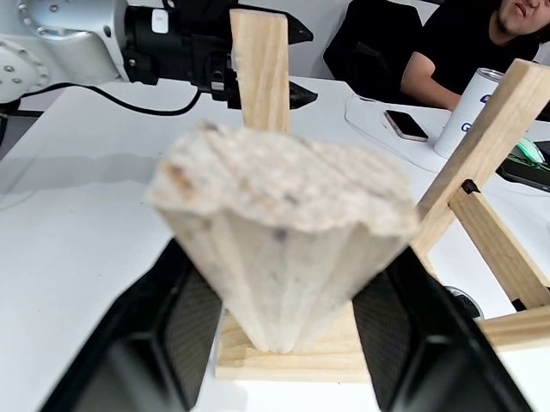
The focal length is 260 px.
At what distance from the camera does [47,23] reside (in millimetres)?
176

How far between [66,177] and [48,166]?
0.126 ft

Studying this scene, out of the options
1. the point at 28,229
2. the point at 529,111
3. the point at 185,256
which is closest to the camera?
the point at 185,256

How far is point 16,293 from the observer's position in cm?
23.3

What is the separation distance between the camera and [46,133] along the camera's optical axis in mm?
403

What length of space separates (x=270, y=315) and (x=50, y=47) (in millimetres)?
244

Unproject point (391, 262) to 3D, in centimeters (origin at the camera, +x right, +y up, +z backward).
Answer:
(2.9, -1.1, -6.6)

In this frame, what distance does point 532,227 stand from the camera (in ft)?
1.28

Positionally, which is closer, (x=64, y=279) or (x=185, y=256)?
(x=185, y=256)

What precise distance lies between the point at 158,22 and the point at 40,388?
285 mm

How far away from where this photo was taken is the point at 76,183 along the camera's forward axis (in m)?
0.34

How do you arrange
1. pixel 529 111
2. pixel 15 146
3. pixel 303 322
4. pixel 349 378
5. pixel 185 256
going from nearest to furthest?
pixel 185 256
pixel 303 322
pixel 529 111
pixel 349 378
pixel 15 146

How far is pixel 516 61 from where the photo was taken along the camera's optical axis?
15.2cm

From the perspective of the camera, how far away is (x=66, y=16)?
0.581ft

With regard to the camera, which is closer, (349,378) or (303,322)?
(303,322)

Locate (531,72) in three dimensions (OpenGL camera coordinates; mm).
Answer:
(146, 85, -146)

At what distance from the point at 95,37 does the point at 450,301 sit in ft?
0.85

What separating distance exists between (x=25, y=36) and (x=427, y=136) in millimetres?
623

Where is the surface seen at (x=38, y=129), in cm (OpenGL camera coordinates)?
(-37.7, 14.1, -40.6)

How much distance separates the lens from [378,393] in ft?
0.23

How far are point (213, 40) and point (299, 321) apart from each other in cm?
21.2

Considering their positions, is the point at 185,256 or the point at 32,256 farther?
the point at 32,256

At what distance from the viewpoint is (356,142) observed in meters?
0.51
